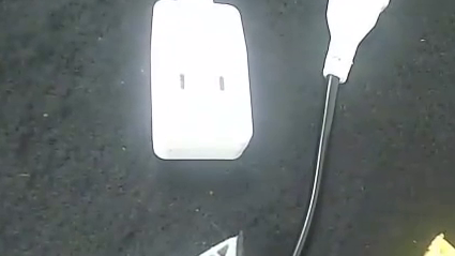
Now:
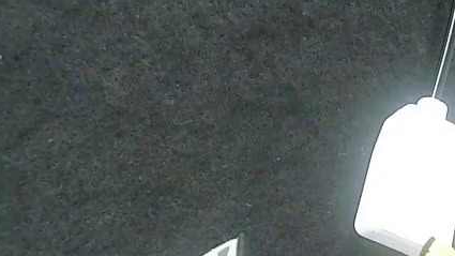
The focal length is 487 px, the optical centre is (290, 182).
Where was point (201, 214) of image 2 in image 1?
out of view
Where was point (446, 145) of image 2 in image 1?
[214, 28]
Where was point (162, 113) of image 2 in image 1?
out of view
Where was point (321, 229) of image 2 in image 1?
[122, 170]
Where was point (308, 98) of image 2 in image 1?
[59, 38]
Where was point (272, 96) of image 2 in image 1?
[14, 52]
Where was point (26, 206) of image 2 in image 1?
out of view
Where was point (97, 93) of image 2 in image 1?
out of view
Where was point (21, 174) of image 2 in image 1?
out of view
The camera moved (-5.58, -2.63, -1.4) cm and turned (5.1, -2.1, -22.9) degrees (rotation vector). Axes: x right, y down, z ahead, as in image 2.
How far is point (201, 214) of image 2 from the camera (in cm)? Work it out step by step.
Match in image 1: out of view, so can't triangulate
Depth ≈ 15.9 cm
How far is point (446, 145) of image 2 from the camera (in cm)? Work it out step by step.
Match in image 1: (214, 28)
Lens distortion: small
Corrected for the turn = (214, 28) rotated by (-5.1, 2.1, 22.9) degrees = (289, 60)
Parallax in x = 289 - 446 = -157 px
Pixels from centre = 289 - 290 = -1 px
Depth = (focal length · move right - pixels from centre · move ahead) / parallax = (487 · (-5.58) - (-1) · (-1.4)) / (-157) = (-2717.46 - 1.4) / (-157) = -2718.86 / (-157) = 17.3 cm
